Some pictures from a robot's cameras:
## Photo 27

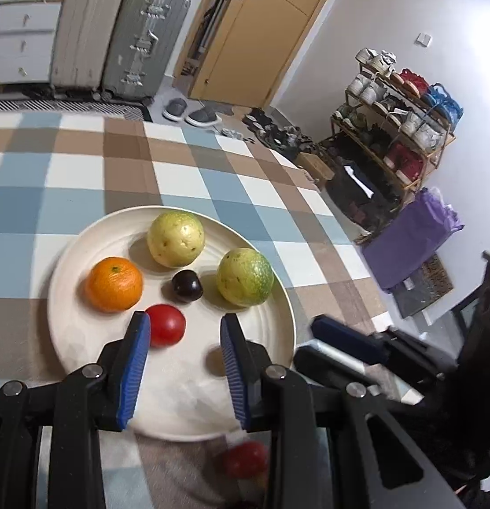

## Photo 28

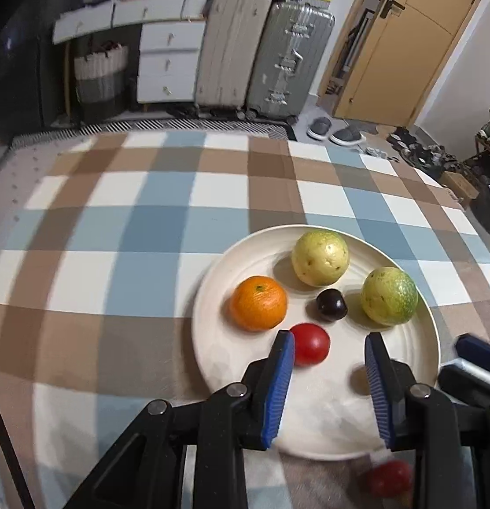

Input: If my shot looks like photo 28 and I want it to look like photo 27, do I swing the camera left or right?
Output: Right.
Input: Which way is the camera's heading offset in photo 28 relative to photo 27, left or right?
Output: Left.
